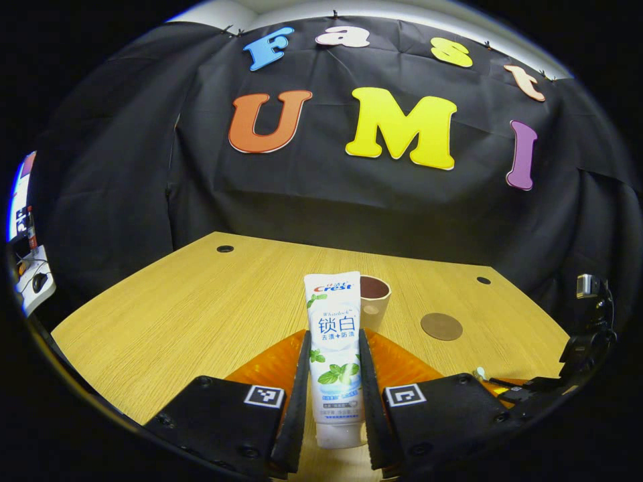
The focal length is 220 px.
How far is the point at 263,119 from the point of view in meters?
0.598

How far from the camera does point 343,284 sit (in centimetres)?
14.0

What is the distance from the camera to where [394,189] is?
60.3 cm

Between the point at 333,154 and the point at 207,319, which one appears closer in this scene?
the point at 207,319

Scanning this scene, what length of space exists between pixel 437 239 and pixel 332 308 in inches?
24.61

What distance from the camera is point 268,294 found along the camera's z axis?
407mm

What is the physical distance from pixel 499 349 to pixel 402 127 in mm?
694

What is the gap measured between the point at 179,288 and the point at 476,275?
2.645ft

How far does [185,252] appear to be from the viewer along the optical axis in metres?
0.537

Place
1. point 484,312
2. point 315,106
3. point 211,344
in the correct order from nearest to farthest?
point 211,344
point 484,312
point 315,106

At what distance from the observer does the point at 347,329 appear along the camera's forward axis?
0.125 meters

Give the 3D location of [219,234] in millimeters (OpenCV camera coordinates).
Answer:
(-370, -27, 713)

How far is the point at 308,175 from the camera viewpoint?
632mm

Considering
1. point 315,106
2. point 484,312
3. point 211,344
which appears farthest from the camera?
point 315,106

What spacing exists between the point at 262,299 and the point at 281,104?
0.675 metres

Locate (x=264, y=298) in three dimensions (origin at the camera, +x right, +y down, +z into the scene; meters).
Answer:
(-0.110, 0.126, 0.389)

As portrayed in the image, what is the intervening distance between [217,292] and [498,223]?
0.853 metres

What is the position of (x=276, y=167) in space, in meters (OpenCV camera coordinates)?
(-0.147, -0.268, 0.638)

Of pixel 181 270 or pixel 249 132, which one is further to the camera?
pixel 249 132

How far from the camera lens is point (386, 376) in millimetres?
80

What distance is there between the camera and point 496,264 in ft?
1.934

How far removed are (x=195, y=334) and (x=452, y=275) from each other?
0.645m
